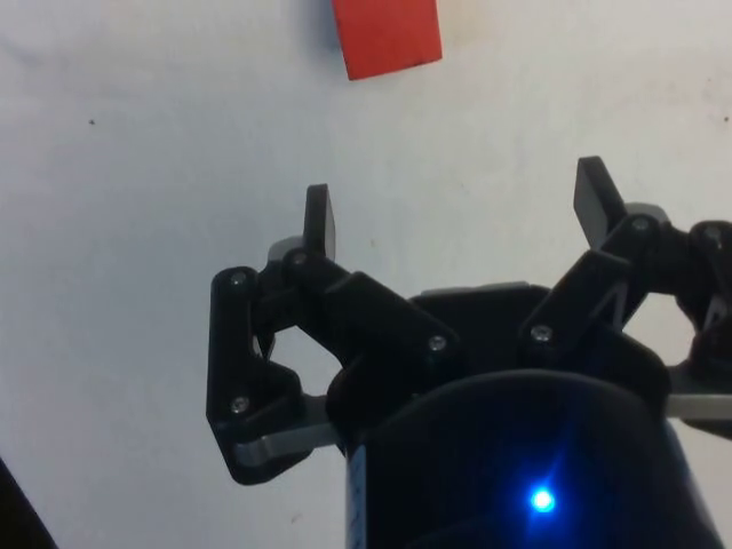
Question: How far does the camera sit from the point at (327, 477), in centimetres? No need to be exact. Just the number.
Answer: 63

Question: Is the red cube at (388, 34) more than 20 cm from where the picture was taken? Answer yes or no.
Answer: Yes

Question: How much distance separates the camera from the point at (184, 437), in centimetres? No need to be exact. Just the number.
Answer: 58

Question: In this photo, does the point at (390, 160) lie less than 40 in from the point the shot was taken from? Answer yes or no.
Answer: Yes

